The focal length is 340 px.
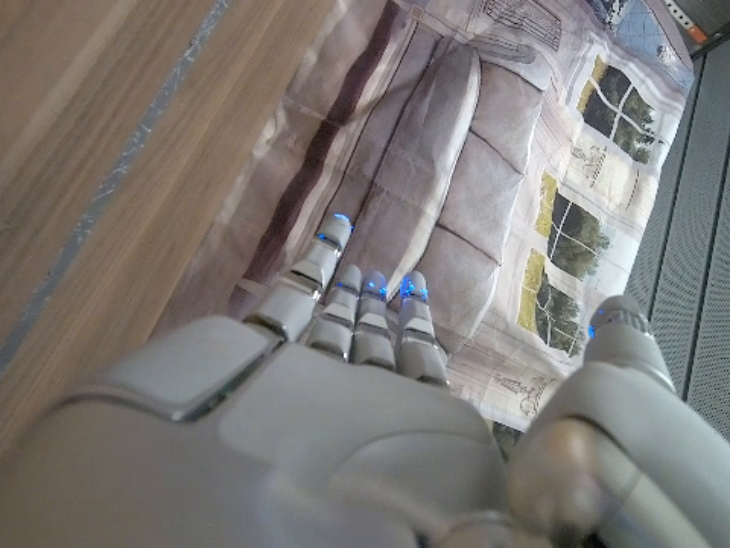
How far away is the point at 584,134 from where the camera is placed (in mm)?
755

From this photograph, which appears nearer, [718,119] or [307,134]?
[307,134]

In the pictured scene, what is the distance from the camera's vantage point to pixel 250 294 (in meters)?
0.52

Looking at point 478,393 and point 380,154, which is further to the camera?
point 478,393

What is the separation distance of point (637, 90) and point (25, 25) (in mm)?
1108

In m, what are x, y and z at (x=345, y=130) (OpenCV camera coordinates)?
(-0.027, -0.219, 0.577)

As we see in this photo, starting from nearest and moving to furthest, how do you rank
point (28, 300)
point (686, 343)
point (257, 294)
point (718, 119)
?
1. point (28, 300)
2. point (257, 294)
3. point (686, 343)
4. point (718, 119)

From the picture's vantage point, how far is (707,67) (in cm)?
160.0

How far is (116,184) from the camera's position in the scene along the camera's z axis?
29.6 cm

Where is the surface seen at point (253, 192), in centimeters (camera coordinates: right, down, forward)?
(-16.8, -11.6, 55.8)

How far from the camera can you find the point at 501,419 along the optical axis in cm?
63.0

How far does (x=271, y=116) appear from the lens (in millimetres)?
585

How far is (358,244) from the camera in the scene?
535 millimetres

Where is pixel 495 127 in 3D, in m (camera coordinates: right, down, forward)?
(0.248, -0.256, 0.618)

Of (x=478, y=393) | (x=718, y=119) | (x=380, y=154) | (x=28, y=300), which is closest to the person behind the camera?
(x=28, y=300)

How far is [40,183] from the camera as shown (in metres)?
0.23

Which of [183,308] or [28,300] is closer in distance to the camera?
[28,300]

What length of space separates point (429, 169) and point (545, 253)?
0.955ft

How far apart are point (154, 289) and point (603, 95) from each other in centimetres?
99.8

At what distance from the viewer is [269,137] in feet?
1.92

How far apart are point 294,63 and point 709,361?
1.57m

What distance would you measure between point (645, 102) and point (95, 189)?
111.9cm

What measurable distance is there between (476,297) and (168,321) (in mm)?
471
